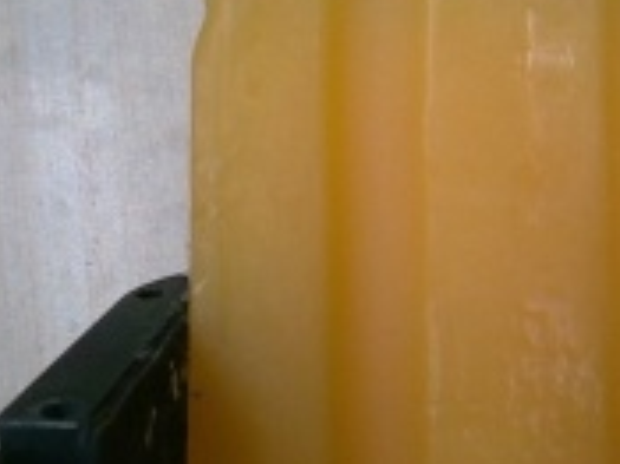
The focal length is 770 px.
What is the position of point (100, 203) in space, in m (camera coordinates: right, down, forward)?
(-0.045, -0.006, 0.179)

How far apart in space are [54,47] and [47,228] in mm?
40

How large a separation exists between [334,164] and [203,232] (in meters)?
0.01

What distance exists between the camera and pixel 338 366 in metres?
0.08

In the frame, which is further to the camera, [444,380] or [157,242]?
[157,242]

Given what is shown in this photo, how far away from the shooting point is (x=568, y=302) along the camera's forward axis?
2.87 inches

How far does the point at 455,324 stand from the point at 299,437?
0.02m

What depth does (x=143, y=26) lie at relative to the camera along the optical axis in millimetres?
181

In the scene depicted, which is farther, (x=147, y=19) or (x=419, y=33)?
(x=147, y=19)

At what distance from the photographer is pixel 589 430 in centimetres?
7.2

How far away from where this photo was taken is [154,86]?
0.18m

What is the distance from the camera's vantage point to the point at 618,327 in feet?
0.24

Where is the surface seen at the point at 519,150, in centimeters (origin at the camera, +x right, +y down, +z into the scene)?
(2.1, -0.8, 7.4)

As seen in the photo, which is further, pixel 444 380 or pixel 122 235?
pixel 122 235

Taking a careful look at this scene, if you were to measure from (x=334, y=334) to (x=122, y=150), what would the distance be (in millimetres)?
113

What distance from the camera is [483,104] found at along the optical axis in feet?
0.25

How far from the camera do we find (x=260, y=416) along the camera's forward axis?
0.257 ft

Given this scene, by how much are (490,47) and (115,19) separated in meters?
0.12

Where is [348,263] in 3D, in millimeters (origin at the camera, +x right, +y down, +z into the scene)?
(4, 3, 79)

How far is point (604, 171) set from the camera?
0.07 meters

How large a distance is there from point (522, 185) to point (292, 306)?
2.6 centimetres
